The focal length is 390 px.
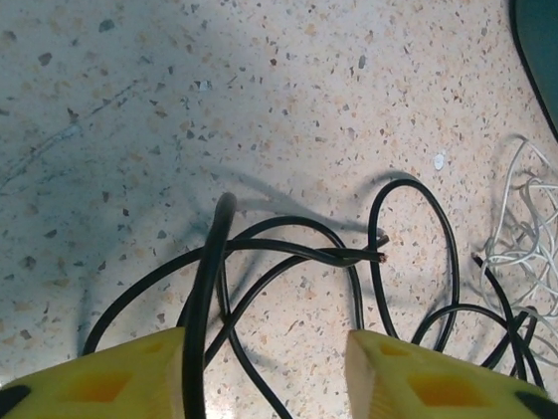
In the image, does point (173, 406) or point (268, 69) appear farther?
point (268, 69)

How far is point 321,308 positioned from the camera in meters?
0.155

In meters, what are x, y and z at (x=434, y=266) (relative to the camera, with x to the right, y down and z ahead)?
(0.075, 0.027, 0.190)

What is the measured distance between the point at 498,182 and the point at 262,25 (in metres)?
0.157

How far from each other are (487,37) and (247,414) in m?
0.206

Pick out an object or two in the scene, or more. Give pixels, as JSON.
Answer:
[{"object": "white cable", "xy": [533, 238]}]

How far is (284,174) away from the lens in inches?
5.50

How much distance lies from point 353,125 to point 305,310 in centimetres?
7.5

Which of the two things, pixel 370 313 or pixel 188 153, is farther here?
pixel 370 313

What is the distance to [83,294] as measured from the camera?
108 mm

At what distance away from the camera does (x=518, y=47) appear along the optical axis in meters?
0.210

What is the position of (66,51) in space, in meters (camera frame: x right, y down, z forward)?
(-0.057, -0.042, 0.100)

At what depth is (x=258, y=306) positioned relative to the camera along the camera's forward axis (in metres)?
0.139

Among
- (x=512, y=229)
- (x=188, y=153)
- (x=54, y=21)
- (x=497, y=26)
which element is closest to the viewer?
(x=54, y=21)

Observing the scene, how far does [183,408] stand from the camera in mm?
82

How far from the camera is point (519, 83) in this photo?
214 millimetres

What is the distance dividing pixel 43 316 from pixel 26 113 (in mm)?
54

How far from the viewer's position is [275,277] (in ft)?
0.444
